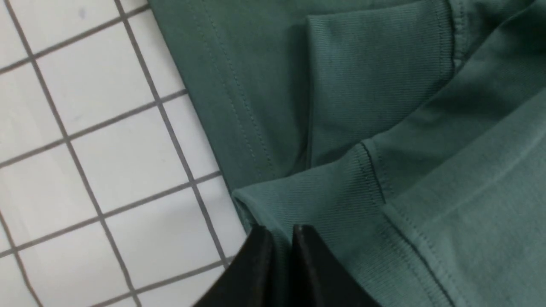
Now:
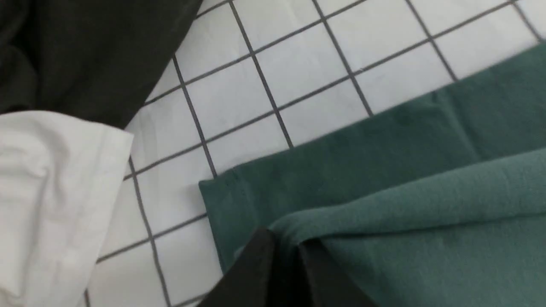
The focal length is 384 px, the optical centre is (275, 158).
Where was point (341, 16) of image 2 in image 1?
out of view
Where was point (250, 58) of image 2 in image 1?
out of view
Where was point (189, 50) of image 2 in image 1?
out of view
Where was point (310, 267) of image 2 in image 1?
on the gripper
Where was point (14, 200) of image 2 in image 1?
out of view
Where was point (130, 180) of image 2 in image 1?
out of view
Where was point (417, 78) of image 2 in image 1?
out of view
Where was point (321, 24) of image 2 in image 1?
out of view
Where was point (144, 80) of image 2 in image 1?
out of view
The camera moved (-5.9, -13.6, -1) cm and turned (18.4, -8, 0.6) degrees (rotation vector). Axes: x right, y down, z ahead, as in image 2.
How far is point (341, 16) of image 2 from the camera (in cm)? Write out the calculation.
Same point in image 1: out of view, so can't triangulate
Estimated depth ≈ 23.4 cm
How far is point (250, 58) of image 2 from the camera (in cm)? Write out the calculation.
Same point in image 1: out of view, so can't triangulate
Estimated depth ≈ 24.2 cm
